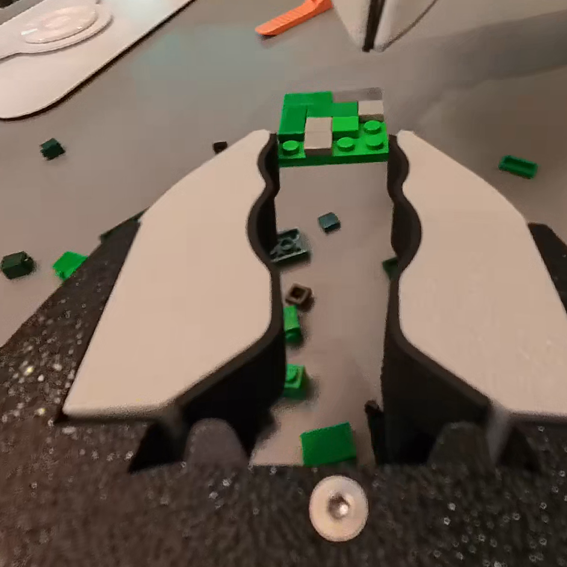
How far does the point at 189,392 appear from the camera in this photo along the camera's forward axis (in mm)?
71

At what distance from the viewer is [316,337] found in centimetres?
19.2

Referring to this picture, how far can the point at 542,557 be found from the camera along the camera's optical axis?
0.051 m

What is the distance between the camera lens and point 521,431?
65mm

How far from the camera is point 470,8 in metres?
0.305

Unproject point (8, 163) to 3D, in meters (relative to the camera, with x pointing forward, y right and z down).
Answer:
(0.303, -0.164, -0.079)

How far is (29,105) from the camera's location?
13.12 inches

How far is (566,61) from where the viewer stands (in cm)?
25.1

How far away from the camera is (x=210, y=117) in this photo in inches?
11.45

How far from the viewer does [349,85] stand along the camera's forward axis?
0.922ft
